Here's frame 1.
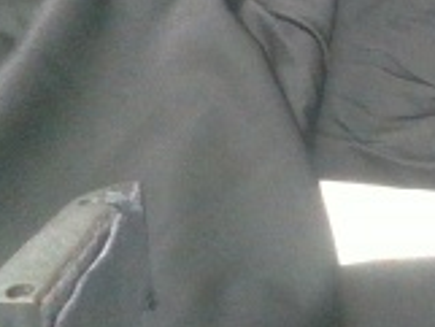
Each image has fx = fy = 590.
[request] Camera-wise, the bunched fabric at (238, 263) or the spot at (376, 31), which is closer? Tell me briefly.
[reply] Going with the bunched fabric at (238, 263).
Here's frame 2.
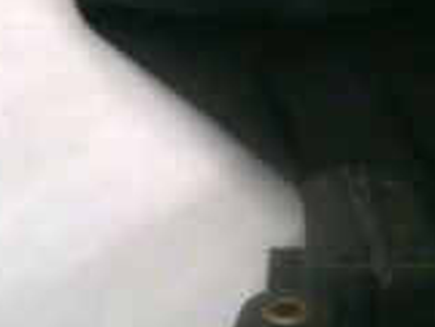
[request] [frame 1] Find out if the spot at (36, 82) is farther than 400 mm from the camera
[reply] No
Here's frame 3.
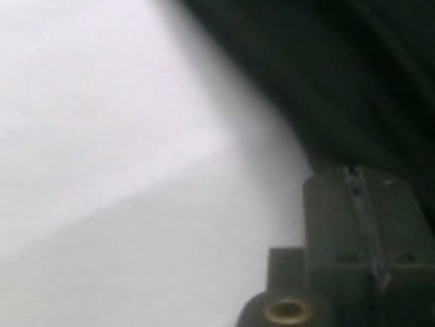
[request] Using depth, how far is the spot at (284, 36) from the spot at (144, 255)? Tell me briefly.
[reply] I get 71 mm.
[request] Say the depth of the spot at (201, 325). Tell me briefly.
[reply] About 125 mm.
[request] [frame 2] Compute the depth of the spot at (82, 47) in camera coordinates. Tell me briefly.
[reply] Roughly 105 mm.
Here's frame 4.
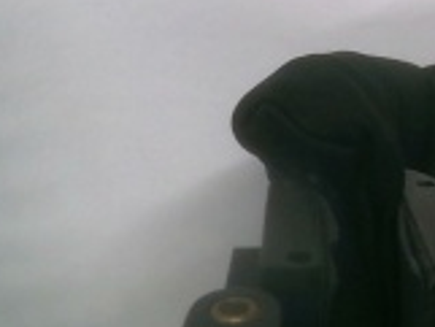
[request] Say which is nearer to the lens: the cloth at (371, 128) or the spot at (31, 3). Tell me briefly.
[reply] The cloth at (371, 128) sits closer.
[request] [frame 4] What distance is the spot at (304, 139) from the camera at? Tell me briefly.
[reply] That's 111 mm.
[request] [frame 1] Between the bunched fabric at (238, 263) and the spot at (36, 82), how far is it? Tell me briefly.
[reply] Roughly 93 mm in a straight line.
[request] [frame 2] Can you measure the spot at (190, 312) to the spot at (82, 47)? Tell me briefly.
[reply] roughly 50 mm
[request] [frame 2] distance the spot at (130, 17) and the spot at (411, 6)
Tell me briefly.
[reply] Close to 61 mm.
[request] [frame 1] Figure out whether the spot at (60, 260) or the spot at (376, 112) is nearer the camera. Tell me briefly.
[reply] It's the spot at (60, 260).
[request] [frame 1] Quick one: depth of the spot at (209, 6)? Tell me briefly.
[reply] The camera is 235 mm from the spot at (209, 6).
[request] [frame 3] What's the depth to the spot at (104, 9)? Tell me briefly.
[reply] Approximately 159 mm.
